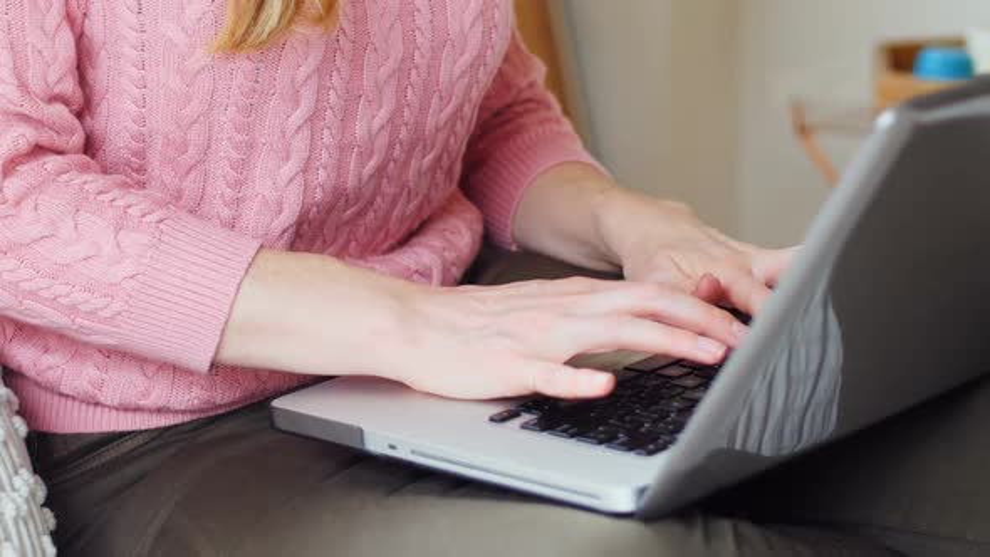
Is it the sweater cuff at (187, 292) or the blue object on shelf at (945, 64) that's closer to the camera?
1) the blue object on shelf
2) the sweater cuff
2) the sweater cuff
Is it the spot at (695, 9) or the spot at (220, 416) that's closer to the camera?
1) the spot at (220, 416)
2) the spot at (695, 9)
1) the spot at (220, 416)
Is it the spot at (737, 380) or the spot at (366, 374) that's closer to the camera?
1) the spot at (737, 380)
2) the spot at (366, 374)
1) the spot at (737, 380)
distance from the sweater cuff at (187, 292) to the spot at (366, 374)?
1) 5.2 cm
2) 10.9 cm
2) 10.9 cm
